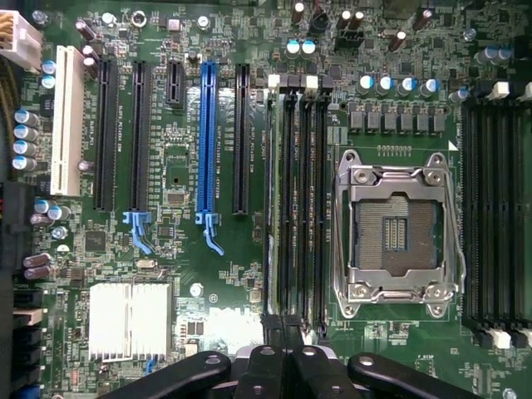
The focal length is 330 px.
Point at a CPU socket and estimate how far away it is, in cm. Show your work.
Position in the image: (397, 253)
Edge pixels: (398, 167), (398, 302)
Size in the image = 302 - 167 = 135 px
Real size ≈ 8.3 cm
Distance = focal length × real size / size in the image = 330 × 8.3 / 135 = 20.3 cm
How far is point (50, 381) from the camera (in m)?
0.194
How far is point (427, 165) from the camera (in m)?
0.208
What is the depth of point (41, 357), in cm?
19.4
